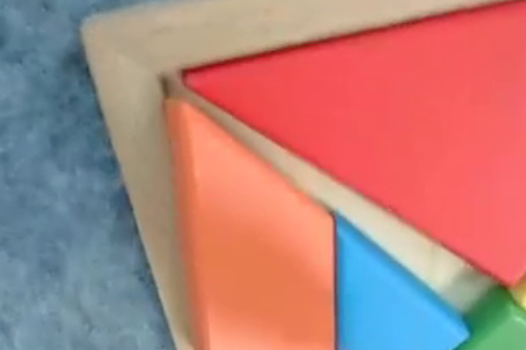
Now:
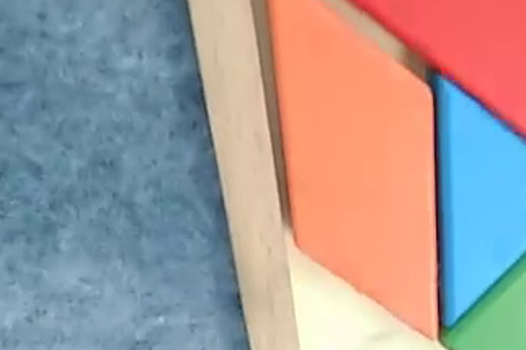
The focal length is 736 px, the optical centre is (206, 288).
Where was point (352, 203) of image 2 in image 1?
[288, 306]
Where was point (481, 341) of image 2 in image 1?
out of view
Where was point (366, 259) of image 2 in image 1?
out of view
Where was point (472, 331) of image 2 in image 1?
out of view
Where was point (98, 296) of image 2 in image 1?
out of view
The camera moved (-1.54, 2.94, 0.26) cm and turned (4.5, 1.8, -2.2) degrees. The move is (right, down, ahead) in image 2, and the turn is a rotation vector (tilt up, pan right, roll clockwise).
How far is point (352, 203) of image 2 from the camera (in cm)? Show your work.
Same point in image 1: (288, 306)
Lens distortion: small
Without the rotation = (288, 306) rotated by (-4.5, -1.8, 2.2) degrees = (263, 367)
Parallax in y = 367 - 203 = 164 px
Pixels from centre = 367 - 288 = 79 px
Depth = (focal length × move down - pixels from centre × move ahead) / parallax = (736 × 2.94 - 79 × 0.26) / 164 = (2163.84 - 20.54) / 164 = 2143.3 / 164 = 13.1 cm
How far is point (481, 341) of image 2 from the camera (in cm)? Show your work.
Same point in image 1: out of view, so can't triangulate
Depth ≈ 14.1 cm
